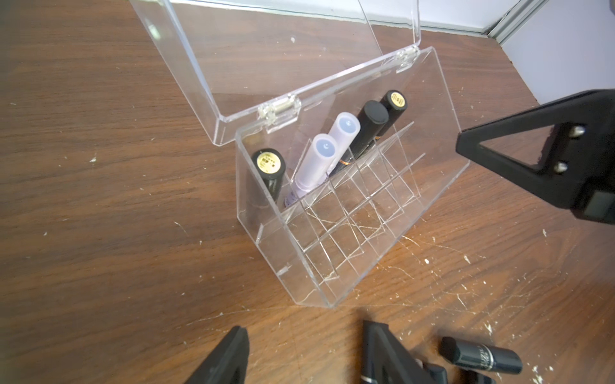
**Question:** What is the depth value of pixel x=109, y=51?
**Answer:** I'd say 8in.

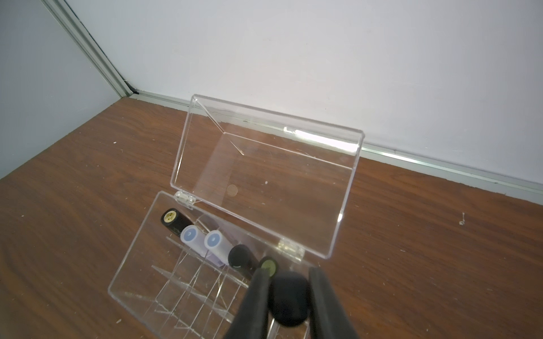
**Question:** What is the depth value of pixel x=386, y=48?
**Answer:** I'd say 9in.

